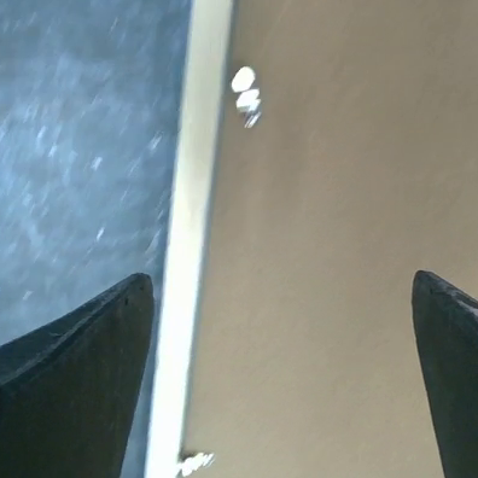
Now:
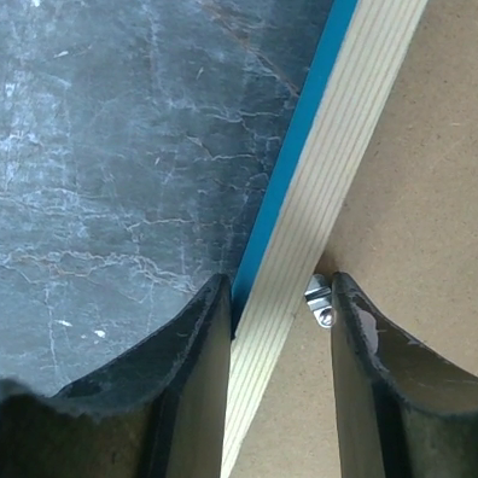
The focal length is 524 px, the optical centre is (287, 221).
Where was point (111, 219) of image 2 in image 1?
[91, 71]
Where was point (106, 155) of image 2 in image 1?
[81, 24]
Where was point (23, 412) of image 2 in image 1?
on the gripper
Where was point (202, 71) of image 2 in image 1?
out of view
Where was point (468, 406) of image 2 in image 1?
on the gripper
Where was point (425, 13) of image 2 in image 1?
out of view
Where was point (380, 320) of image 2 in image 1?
on the gripper
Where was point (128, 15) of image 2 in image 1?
out of view
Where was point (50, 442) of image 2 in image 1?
on the gripper
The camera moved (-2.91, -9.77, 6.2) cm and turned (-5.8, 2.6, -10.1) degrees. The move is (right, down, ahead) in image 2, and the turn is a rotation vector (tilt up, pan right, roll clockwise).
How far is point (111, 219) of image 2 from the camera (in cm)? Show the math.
In image 1: (91, 71)
Lens distortion: small
Corrected for the turn = (91, 71) rotated by (5.8, -2.6, 10.1) degrees = (91, -28)
Disparity in y = -28 - 219 = -247 px
Pixels from centre = -28 - 221 = -249 px
Depth = (focal length * move down - pixels from centre * move ahead) / disparity = (524 * (-9.77) - (-249) * 6.2) / (-247) = (-5119.48 - (-1543.8)) / (-247) = -3575.68 / (-247) = 14.5 cm
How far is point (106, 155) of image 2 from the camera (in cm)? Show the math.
In image 1: (81, 24)
Lens distortion: small
Corrected for the turn = (81, 24) rotated by (5.8, -2.6, 10.1) degrees = (88, -82)
Disparity in y = -82 - 155 = -237 px
Pixels from centre = -82 - 221 = -303 px
Depth = (focal length * move down - pixels from centre * move ahead) / disparity = (524 * (-9.77) - (-303) * 6.2) / (-237) = (-5119.48 - (-1878.6)) / (-237) = -3240.88 / (-237) = 13.7 cm
